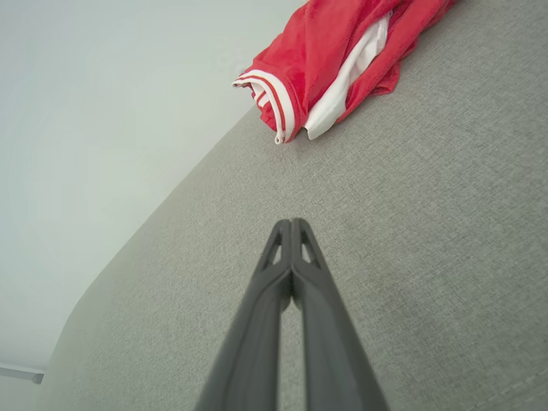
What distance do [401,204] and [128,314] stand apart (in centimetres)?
35.5

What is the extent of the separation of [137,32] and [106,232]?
0.51m

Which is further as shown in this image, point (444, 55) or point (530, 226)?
point (444, 55)

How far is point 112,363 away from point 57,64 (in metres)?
0.53

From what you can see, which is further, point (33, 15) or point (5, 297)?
point (5, 297)

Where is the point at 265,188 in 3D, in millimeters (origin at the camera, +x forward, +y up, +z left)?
(276, 17, 7)

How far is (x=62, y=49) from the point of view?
1.660ft

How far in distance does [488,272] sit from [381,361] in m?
0.07

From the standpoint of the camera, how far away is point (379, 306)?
0.16 m

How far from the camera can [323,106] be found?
22.8 centimetres

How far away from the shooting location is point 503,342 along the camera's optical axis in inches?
4.92

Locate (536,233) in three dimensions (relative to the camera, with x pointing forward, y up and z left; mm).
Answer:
(128, -14, -126)

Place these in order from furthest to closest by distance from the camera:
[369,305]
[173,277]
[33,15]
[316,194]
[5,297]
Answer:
[5,297]
[33,15]
[173,277]
[316,194]
[369,305]

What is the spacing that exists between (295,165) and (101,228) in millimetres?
691

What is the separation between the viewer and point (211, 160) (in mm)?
416

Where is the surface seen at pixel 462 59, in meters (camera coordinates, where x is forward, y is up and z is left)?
(0.191, 0.103, -0.132)

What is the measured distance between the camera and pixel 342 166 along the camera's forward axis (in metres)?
0.22

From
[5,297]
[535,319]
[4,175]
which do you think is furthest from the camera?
[5,297]

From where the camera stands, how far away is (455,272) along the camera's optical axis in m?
0.14

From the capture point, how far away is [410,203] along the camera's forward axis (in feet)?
0.56

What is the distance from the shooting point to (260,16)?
0.52 meters

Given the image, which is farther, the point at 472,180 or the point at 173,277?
the point at 173,277

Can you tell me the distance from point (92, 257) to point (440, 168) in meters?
0.90
